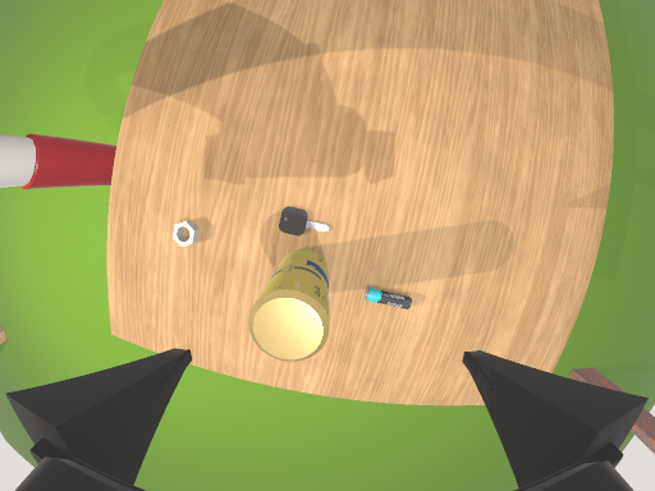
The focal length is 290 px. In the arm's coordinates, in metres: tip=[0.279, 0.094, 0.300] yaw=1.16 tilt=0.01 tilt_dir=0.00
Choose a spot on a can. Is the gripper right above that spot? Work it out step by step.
Can: at (293, 308)
Where the gripper would land: (327, 248)
Offset right in the image ~ -0.020 m
Offset up in the image ~ -0.011 m
Image right, in the arm's axes = (cos(yaw), sin(yaw)) = (cos(1.16), sin(1.16)) = (0.399, 0.917)
Image up, in the arm's axes = (-sin(yaw), cos(yaw)) = (-0.917, 0.399)
Move = offset right * image right + offset up * image up = -0.020 * (0.399, 0.917) + (-0.011) * (-0.917, 0.399) = (0.002, -0.023) m
New position = tip + move = (0.279, 0.094) + (0.002, -0.023) = (0.281, 0.071) m
Distance to move = sqrt(0.002**2 + (-0.023)**2) = 0.023 m
Lined up (within 0.02 m)? 0.023 >= 0.02, so no
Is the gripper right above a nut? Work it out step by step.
Nut: at (179, 233)
Where the gripper would land: (327, 248)
Offset right in the image ~ -0.164 m
Offset up in the image ~ 0.017 m
Image right, in the arm's axes = (cos(yaw), sin(yaw)) = (cos(1.16), sin(1.16)) = (0.399, 0.917)
Image up, in the arm's axes = (-sin(yaw), cos(yaw)) = (-0.917, 0.399)
Move = offset right * image right + offset up * image up = -0.164 * (0.399, 0.917) + 0.017 * (-0.917, 0.399) = (-0.081, -0.144) m
New position = tip + move = (0.279, 0.094) + (-0.081, -0.144) = (0.198, -0.050) m
Distance to move = sqrt((-0.081)**2 + (-0.144)**2) = 0.165 m
Lined up (within 0.02 m)? 0.165 >= 0.02, so no
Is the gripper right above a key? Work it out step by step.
Key: at (298, 221)
Where the gripper would land: (327, 248)
Offset right in the image ~ -0.029 m
Offset up in the image ~ 0.028 m
Image right, in the arm's axes = (cos(yaw), sin(yaw)) = (cos(1.16), sin(1.16)) = (0.399, 0.917)
Image up, in the arm's axes = (-sin(yaw), cos(yaw)) = (-0.917, 0.399)
Move = offset right * image right + offset up * image up = -0.029 * (0.399, 0.917) + 0.028 * (-0.917, 0.399) = (-0.037, -0.015) m
New position = tip + move = (0.279, 0.094) + (-0.037, -0.015) = (0.242, 0.079) m
Distance to move = sqrt((-0.037)**2 + (-0.015)**2) = 0.040 m
Lined up (within 0.02 m)? 0.040 >= 0.02, so no
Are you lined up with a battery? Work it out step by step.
Battery: at (388, 298)
Where the gripper would land: (327, 248)
Offset right in the image ~ 0.065 m
Offset up in the image ~ -0.052 m
Image right, in the arm's axes = (cos(yaw), sin(yaw)) = (cos(1.16), sin(1.16)) = (0.399, 0.917)
Image up, in the arm's axes = (-sin(yaw), cos(yaw)) = (-0.917, 0.399)
Move = offset right * image right + offset up * image up = 0.065 * (0.399, 0.917) + (-0.052) * (-0.917, 0.399) = (0.074, 0.039) m
New position = tip + move = (0.279, 0.094) + (0.074, 0.039) = (0.353, 0.133) m
Distance to move = sqrt(0.074**2 + 0.039**2) = 0.084 m
Lined up (within 0.02 m)? 0.084 >= 0.02, so no
